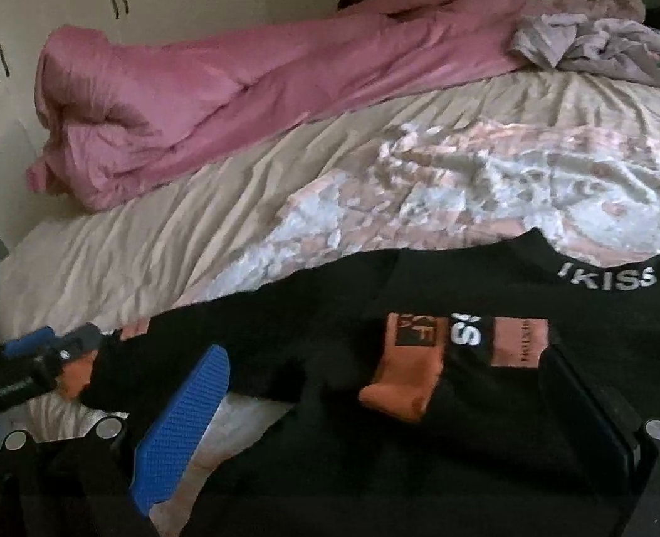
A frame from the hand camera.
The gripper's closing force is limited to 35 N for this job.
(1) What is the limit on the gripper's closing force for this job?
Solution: 35 N
(2) Find the distance between the rolled pink duvet at <261, 91> and the camera. Use centimeters.
Solution: 79.4 centimeters.
(3) The crumpled lilac garment at <637, 53> or the surface at <454, 315>, farther from camera?
Solution: The crumpled lilac garment at <637, 53>.
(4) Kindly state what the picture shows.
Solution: The picture shows a black garment with orange details spread on an unmade bed, viewed from behind robotic gripper fingers.
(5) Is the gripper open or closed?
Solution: The gripper is open.
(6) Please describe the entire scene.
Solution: A black long-sleeved garment with orange patches and white lettering lies on a bed with a wrinkled beige sheet and a pale patterned fabric. A bunched pink cover and a crumpled greyish fabric lie towards the far side of the bed, with pale cupboard doors behind. Parts of black and blue gripper hardware are visible along the lower and left edges of the picture.
(7) Any idea how far the crumpled lilac garment at <637, 53> is from the rolled pink duvet at <261, 91> in centimeters?
Solution: 89.0 centimeters.
